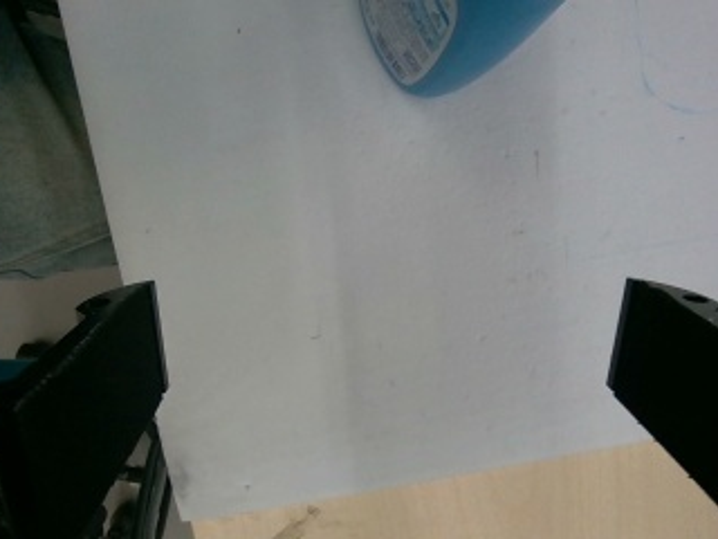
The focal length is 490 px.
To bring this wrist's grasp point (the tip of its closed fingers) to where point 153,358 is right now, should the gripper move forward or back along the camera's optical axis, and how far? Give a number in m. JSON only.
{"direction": "back", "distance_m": 0.019}

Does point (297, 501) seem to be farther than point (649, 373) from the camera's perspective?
Yes

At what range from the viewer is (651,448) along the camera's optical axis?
31.8 centimetres

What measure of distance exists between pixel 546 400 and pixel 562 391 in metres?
0.011

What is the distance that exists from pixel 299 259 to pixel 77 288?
79.1cm

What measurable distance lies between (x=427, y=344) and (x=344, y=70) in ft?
0.521

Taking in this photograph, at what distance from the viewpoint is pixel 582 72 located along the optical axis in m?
0.271

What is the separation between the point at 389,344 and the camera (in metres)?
0.284

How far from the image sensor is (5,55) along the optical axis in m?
0.328

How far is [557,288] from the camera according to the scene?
28.9cm

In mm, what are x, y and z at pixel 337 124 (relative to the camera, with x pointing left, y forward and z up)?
(12, 261, 78)

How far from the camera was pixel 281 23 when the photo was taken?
25.1 cm

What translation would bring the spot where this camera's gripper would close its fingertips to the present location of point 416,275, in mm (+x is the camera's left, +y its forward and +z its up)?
(-29, 166, 3)

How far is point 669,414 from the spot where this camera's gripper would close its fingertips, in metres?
0.060

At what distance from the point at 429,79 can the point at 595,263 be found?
0.151m

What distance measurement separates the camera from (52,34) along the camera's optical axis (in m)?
0.354

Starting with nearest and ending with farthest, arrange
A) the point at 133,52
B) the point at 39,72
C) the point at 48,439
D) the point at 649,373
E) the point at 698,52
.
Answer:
the point at 48,439 < the point at 649,373 < the point at 133,52 < the point at 698,52 < the point at 39,72

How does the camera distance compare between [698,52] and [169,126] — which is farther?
[698,52]

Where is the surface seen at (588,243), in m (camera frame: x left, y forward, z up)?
(-0.132, 0.287, 0.015)

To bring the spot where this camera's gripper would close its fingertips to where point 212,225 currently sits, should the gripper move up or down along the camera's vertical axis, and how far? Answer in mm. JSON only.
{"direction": "up", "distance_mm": 30}

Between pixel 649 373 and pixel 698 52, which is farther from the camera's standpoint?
pixel 698 52

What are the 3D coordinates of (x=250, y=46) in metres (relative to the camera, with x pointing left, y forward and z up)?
(0.057, 0.251, 0.117)

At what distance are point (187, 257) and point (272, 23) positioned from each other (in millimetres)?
132

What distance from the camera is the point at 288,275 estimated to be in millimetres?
271

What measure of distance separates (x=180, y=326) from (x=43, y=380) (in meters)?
0.218

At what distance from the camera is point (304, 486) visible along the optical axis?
11.56 inches

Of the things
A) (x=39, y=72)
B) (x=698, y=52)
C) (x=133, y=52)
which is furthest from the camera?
(x=39, y=72)
